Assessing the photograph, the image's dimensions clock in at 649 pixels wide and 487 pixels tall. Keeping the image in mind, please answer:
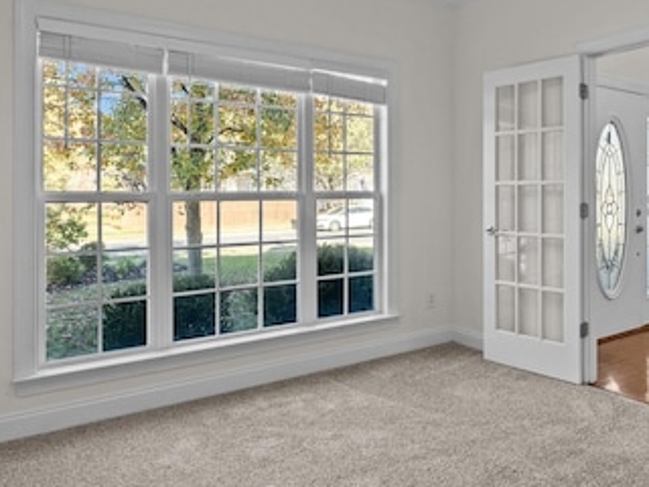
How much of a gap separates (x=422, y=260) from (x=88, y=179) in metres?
2.41

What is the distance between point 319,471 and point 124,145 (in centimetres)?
217

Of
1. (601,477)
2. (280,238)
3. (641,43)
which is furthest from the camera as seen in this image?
(280,238)

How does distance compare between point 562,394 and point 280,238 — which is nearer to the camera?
point 562,394

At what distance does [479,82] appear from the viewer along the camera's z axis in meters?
4.57

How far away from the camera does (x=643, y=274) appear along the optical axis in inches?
198

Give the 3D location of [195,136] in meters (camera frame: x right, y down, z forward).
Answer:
(-0.77, -0.68, 3.99)

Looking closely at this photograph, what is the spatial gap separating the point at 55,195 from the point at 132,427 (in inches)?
51.8

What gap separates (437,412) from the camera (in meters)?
3.46

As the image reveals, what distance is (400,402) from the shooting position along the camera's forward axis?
366cm

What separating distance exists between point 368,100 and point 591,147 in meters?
1.67

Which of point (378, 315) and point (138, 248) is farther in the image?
point (378, 315)

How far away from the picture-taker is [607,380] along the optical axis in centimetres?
382

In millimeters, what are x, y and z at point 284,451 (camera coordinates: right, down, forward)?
(-161, 997, 3114)

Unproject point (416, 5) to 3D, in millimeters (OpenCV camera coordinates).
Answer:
(737, -1901, 4631)

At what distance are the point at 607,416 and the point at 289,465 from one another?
1.73 meters

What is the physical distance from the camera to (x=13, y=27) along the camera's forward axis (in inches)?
134

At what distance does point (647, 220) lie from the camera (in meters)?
5.02

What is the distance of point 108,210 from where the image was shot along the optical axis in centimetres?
379

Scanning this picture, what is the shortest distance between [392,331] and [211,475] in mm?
2082

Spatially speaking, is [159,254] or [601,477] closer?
[601,477]

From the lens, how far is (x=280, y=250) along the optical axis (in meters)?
4.33

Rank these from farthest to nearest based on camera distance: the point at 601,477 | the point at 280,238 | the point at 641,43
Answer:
the point at 280,238
the point at 641,43
the point at 601,477
